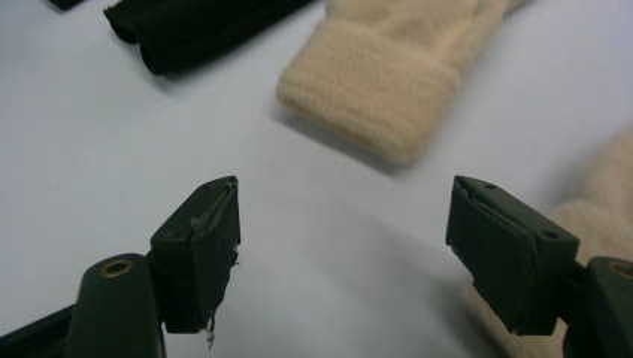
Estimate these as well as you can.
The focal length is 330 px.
The z-distance from the camera to the black glove at column 185, row 29 is 18 cm.
Of the beige cuff at column 381, row 90 and the spot at pixel column 300, row 32, the camera is closer to the beige cuff at column 381, row 90.
From the viewpoint of this photo, the spot at pixel column 351, row 124 is 14 cm away.
